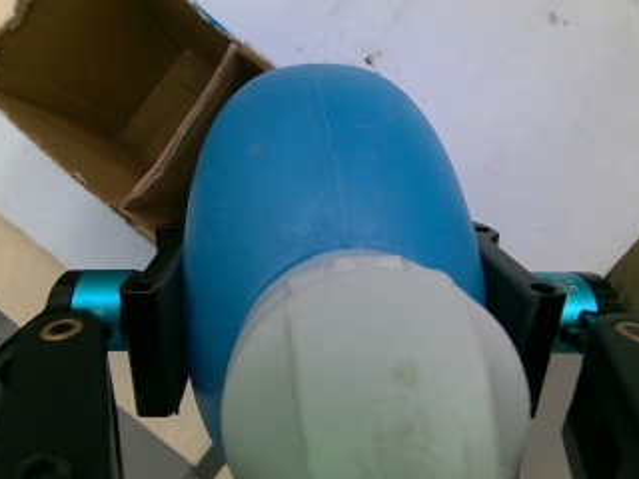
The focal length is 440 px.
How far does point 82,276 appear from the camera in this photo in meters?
0.09

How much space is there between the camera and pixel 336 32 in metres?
0.35

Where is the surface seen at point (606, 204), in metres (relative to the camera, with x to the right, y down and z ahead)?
(0.226, -0.028, 0.362)

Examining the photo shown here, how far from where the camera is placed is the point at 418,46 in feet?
1.16

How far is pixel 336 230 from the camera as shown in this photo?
0.08m

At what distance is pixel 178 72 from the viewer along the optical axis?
0.35 meters

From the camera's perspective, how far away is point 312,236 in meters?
0.08

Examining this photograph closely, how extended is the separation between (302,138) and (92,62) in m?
0.24

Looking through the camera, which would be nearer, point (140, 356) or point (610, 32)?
point (140, 356)

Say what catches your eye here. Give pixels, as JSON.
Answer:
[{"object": "white cap", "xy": [374, 386]}]

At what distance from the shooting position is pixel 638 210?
1.189 feet

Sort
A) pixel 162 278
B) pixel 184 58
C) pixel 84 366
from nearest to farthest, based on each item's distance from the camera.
1. pixel 84 366
2. pixel 162 278
3. pixel 184 58

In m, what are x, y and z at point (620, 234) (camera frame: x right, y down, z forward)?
(0.238, -0.004, 0.364)

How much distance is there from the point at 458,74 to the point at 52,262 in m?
0.39

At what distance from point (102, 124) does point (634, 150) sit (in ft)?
1.36

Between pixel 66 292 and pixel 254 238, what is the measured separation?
39mm

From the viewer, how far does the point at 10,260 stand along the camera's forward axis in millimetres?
381

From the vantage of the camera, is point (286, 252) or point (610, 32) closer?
point (286, 252)
